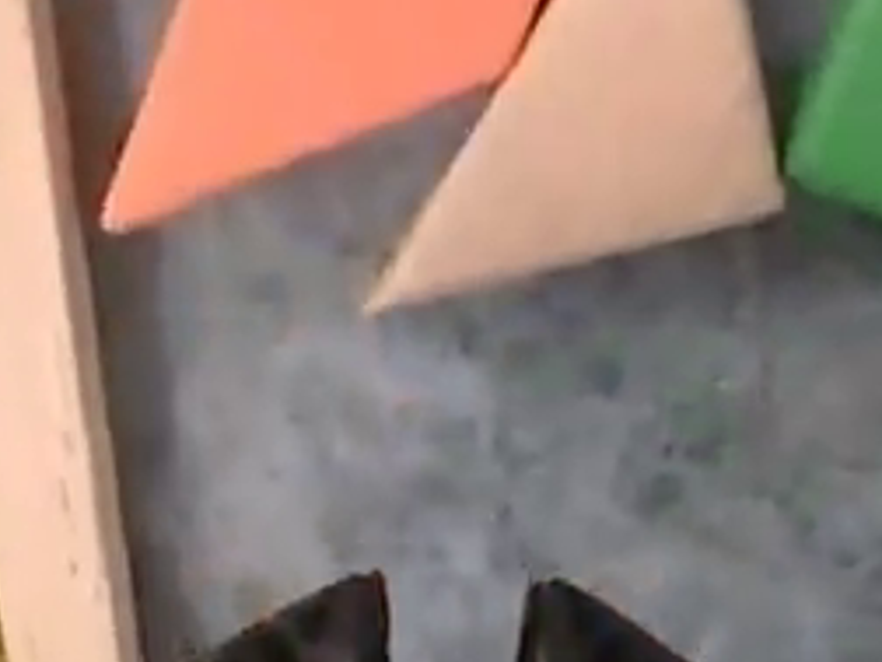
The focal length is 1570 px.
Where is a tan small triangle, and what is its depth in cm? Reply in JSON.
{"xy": [621, 138], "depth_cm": 12.4}
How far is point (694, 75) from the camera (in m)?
0.123
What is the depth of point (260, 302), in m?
0.133
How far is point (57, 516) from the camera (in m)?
0.129
